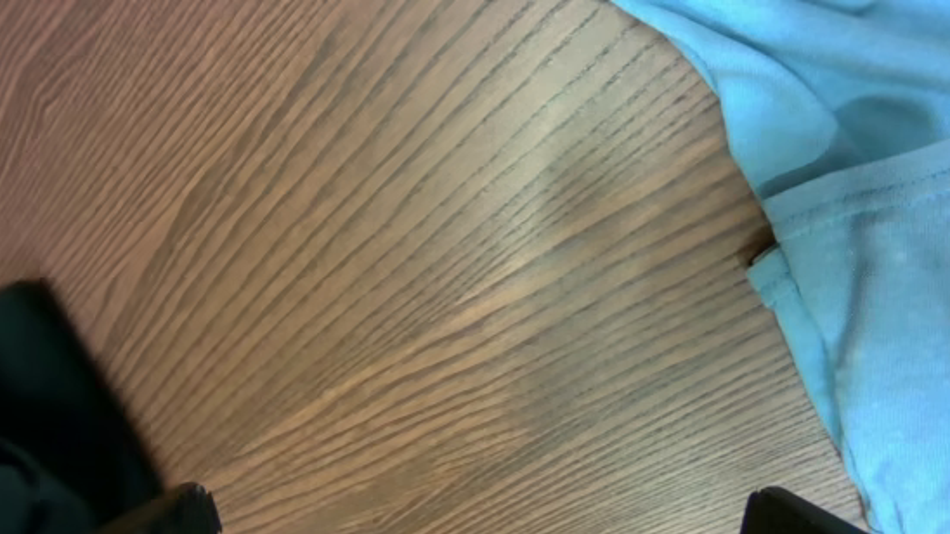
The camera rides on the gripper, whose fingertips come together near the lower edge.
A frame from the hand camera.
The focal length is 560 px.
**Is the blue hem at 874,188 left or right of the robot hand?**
Right.

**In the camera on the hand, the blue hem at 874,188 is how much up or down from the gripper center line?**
Up by 34 millimetres.

